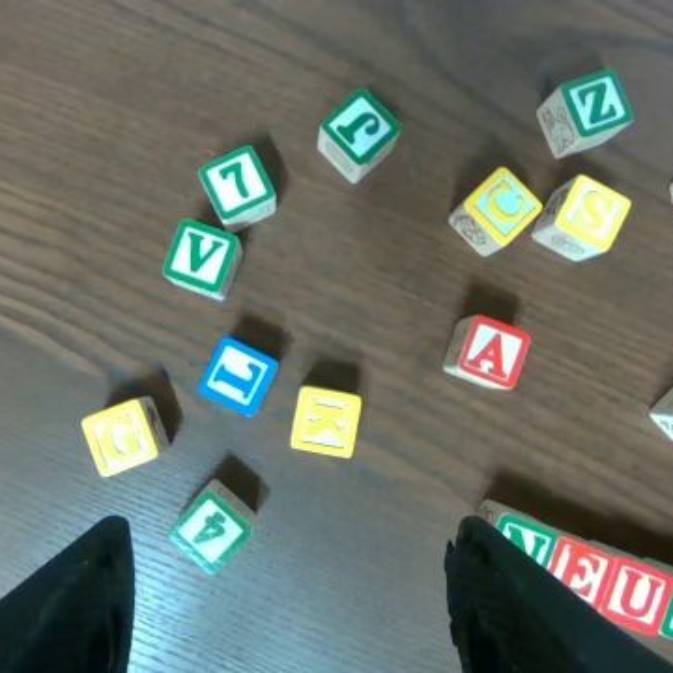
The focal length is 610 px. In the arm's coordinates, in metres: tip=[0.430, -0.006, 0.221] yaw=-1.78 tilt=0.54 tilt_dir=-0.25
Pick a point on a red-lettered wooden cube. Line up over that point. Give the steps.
Red-lettered wooden cube: at (488, 346)
Where the gripper would land: (273, 435)
Gap right in the picture ≈ 0.105 m
Gap up in the picture ≈ 0.047 m
Picture right, in the arm's axes = (cos(yaw), sin(yaw)) = (cos(-1.78), sin(-1.78)) = (-0.208, -0.978)
Picture up, in the arm's axes = (-sin(yaw), cos(yaw)) = (0.978, -0.208)
Move = gap right * picture right + gap up * picture up = 0.105 * (-0.208, -0.978) + 0.047 * (0.978, -0.208) = (0.024, -0.112) m
Goal = tip + move = (0.430, -0.006) + (0.024, -0.112) = (0.454, -0.118) m
Distance to move = sqrt(0.024^2 + (-0.112)^2) = 0.115 m
Lined up to begin with (within 0.02 m)? 0.115 >= 0.02, so no
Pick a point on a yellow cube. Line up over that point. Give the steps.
Yellow cube: at (322, 432)
Where the gripper would land: (273, 435)
Gap right in the picture ≈ 0.023 m
Gap up in the picture ≈ 0.005 m
Picture right, in the arm's axes = (cos(yaw), sin(yaw)) = (cos(-1.78), sin(-1.78)) = (-0.208, -0.978)
Picture up, in the arm's axes = (-sin(yaw), cos(yaw)) = (0.978, -0.208)
Move = gap right * picture right + gap up * picture up = 0.023 * (-0.208, -0.978) + 0.005 * (0.978, -0.208) = (0.000, -0.024) m
Goal = tip + move = (0.430, -0.006) + (0.000, -0.024) = (0.430, -0.030) m
Distance to move = sqrt(0.000^2 + (-0.024)^2) = 0.024 m
Lined up to begin with (within 0.02 m)? 0.024 >= 0.02, so no
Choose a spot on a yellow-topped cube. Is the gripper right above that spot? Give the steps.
Yellow-topped cube: at (578, 225)
Where the gripper would land: (273, 435)
Gap right in the picture ≈ 0.149 m
Gap up in the picture ≈ 0.106 m
Picture right, in the arm's axes = (cos(yaw), sin(yaw)) = (cos(-1.78), sin(-1.78)) = (-0.208, -0.978)
Picture up, in the arm's axes = (-sin(yaw), cos(yaw)) = (0.978, -0.208)
Move = gap right * picture right + gap up * picture up = 0.149 * (-0.208, -0.978) + 0.106 * (0.978, -0.208) = (0.073, -0.168) m
Goal = tip + move = (0.430, -0.006) + (0.073, -0.168) = (0.503, -0.174) m
Distance to move = sqrt(0.073^2 + (-0.168)^2) = 0.183 m
Lined up (within 0.02 m)? 0.183 >= 0.02, so no
